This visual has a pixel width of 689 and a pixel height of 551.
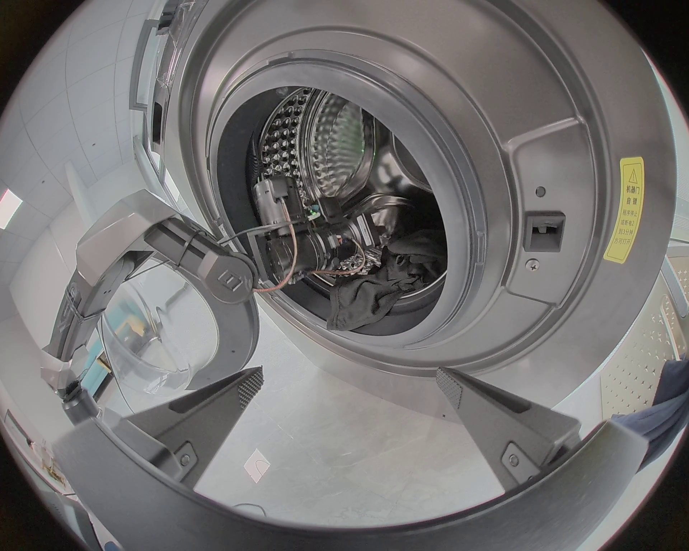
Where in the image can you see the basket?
[639, 359]

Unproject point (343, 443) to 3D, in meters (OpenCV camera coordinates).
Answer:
(-0.003, 0.432, 0.373)

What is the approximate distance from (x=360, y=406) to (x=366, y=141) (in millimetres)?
643

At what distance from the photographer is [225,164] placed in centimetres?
17.7

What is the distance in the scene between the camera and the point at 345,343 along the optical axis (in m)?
0.298

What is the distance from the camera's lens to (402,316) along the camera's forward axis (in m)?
0.233

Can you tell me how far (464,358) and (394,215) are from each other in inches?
13.09

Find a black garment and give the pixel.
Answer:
[366,301]

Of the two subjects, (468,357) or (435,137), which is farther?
(468,357)

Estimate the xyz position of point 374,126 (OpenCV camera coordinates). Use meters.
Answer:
(0.057, -0.286, 0.298)

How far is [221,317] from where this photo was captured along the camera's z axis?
316 millimetres

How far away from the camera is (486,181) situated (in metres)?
0.070

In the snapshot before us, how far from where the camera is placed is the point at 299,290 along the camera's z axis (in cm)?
32.6

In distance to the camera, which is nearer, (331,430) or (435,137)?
(435,137)

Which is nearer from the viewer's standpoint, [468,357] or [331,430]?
[468,357]

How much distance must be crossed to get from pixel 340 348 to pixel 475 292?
258mm

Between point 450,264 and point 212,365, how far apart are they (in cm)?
48.3

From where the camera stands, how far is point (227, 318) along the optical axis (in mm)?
321

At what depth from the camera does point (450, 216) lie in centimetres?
8.9
